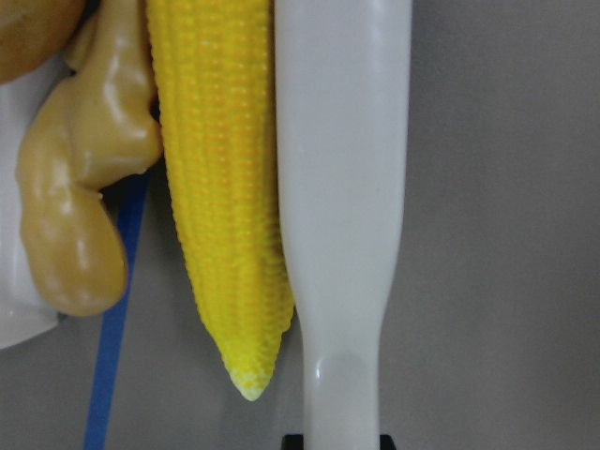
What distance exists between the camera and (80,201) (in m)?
0.15

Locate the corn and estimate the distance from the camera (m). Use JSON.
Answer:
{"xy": [226, 187], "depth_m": 0.136}

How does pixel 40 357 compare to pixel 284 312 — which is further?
pixel 40 357

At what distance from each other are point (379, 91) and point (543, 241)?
5.18 inches

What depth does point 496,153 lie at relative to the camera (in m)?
0.18

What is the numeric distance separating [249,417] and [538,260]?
0.505ft

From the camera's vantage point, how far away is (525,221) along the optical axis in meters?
0.19

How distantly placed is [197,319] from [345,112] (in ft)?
0.42

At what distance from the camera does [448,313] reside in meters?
0.20

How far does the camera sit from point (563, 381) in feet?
0.69

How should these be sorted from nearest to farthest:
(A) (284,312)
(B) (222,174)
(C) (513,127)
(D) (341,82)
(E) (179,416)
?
(D) (341,82), (B) (222,174), (A) (284,312), (C) (513,127), (E) (179,416)

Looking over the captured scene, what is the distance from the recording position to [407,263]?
195mm

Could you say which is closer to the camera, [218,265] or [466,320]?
[218,265]

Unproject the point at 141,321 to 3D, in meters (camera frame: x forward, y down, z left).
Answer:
(0.198, 0.044, 0.073)

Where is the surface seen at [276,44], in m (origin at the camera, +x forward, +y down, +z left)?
(0.113, -0.047, 0.007)

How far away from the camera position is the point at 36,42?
137mm

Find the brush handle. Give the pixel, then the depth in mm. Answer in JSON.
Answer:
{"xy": [342, 187], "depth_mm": 111}

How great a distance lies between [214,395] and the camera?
207mm

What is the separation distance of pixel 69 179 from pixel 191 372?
10.5 cm
